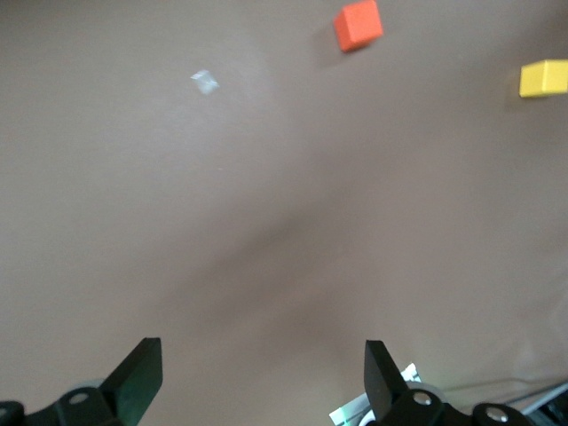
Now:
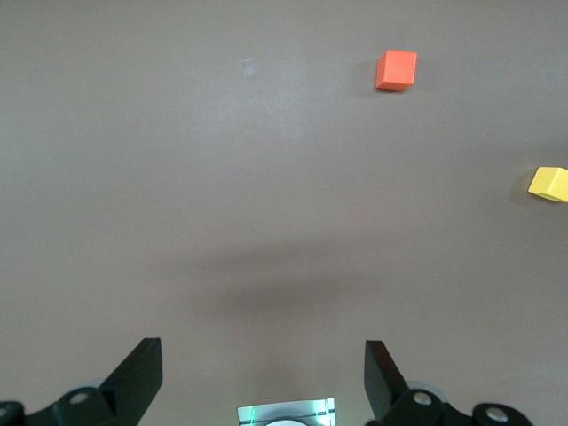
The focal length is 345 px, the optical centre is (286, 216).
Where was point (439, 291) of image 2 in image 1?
[472, 225]
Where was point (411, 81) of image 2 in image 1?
[379, 30]
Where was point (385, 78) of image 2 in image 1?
[352, 37]
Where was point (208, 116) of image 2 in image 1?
[183, 150]
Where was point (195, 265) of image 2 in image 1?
[233, 304]
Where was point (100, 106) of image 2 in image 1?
[62, 186]
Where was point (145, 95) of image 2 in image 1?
[106, 155]
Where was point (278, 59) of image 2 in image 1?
[231, 59]
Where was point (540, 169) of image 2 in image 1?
[523, 70]
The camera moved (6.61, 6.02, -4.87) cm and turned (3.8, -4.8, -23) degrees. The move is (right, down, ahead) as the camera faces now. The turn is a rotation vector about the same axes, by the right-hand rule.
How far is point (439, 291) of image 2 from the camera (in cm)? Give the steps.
In image 1: (472, 225)
Lens distortion: small
Corrected for the turn = (472, 225) rotated by (-3.8, 4.8, 23) degrees = (488, 331)
Disparity in x = 488 - 439 = 49 px
Pixels from centre = 488 - 286 = 202 px
Depth = (focal length · move right - pixels from centre · move ahead) / disparity = (345 · 6.61 - 202 · (-4.87)) / 49 = (2280.45 - (-983.74)) / 49 = 3264.19 / 49 = 66.6 cm
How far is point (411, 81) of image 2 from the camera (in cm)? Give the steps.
In image 1: (379, 30)
Lens distortion: small
Corrected for the turn = (379, 30) rotated by (-3.8, 4.8, 23) degrees = (469, 109)
Disparity in x = 469 - 411 = 58 px
Pixels from centre = 469 - 286 = 183 px
Depth = (focal length · move right - pixels from centre · move ahead) / disparity = (345 · 6.61 - 183 · (-4.87)) / 58 = (2280.45 - (-891.21)) / 58 = 3171.66 / 58 = 54.7 cm
